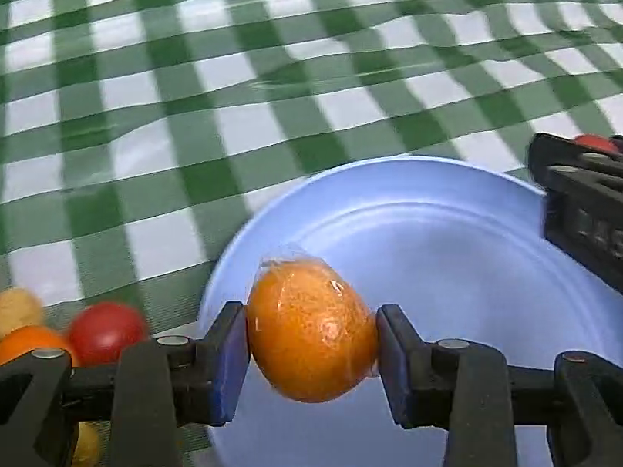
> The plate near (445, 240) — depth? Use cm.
26.6 cm.
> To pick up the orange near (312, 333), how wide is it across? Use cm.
2.9 cm.
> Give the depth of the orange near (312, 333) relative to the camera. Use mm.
127 mm.
